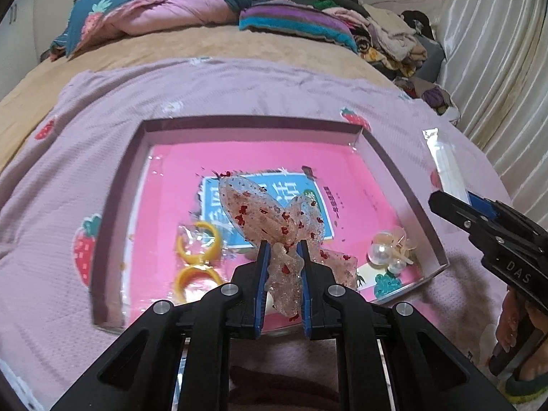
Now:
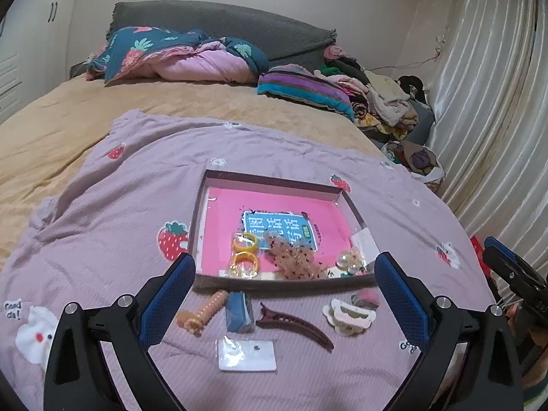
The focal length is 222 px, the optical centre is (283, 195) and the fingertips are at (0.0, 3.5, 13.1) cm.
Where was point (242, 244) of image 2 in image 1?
[194, 246]
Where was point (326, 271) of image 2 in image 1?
[354, 274]
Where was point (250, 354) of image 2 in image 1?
out of view
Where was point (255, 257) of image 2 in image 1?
[214, 271]
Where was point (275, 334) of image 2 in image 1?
out of view
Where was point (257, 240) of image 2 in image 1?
[221, 232]
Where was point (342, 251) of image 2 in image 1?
[376, 236]
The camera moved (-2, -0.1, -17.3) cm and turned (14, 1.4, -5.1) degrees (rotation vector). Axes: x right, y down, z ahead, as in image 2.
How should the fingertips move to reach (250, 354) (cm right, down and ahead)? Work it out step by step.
Same point in image 1: out of view, so can't triangulate
Depth by eye ≈ 20.2 cm
Right of the camera ≈ -3.8 cm
Down from the camera ≈ 18.1 cm
From the fingertips = (right, down, depth) − fingertips = (-3.8, 18.1, 20.2) − (0.0, 3.5, 13.1) = (-3.8, 14.6, 7.1) cm
Between the fingers? no
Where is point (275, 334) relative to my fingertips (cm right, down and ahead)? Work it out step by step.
Same point in image 1: out of view, so can't triangulate
Depth by eye ≈ 23.5 cm
Right of the camera ≈ -0.9 cm
Down from the camera ≈ 17.2 cm
From the fingertips = (right, down, depth) − fingertips = (-0.9, 17.2, 23.5) − (0.0, 3.5, 13.1) = (-0.9, 13.7, 10.4) cm
Between the fingers? no
